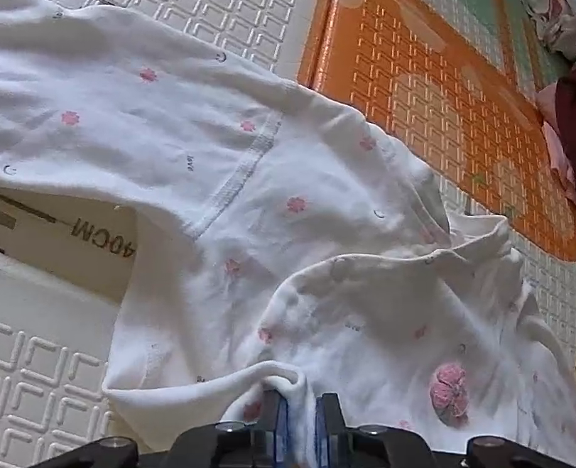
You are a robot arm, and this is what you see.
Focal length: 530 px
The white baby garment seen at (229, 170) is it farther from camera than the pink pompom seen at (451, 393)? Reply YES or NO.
NO
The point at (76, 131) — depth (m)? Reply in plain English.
Looking through the camera, the point at (76, 131) is about 0.193 metres away.
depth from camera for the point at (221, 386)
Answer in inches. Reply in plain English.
Seen from the camera, the point at (221, 386) lies at a depth of 7.0 inches.
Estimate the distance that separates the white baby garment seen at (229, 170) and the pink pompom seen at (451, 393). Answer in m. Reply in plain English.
In the real scene, the white baby garment seen at (229, 170) and the pink pompom seen at (451, 393) are separated by 0.161 metres, point to point.
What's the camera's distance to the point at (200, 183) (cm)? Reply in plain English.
The range from the camera to the point at (200, 183) is 21.8 centimetres.
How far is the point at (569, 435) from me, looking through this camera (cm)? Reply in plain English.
In camera coordinates, the point at (569, 435) has a depth of 33.0 centimetres.
